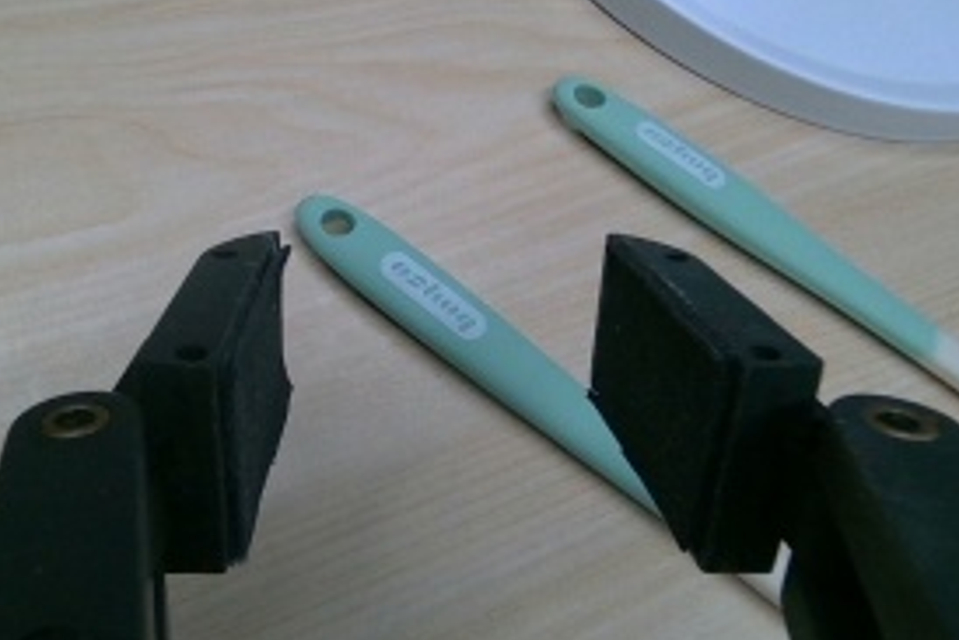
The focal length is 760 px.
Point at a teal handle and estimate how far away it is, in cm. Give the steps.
Pixel: (673, 166)
Edge pixels: (561, 85), (931, 349)
Size in the image = sqrt((931 - 561)^2 + (349 - 85)^2) = 455 px
Physical size ≈ 10.5 cm
Distance = focal length * physical size / size in the image = 760 * 10.5 / 455 = 17.5 cm
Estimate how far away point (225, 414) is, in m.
0.077
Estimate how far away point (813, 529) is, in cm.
7.3
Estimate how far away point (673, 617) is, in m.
0.136
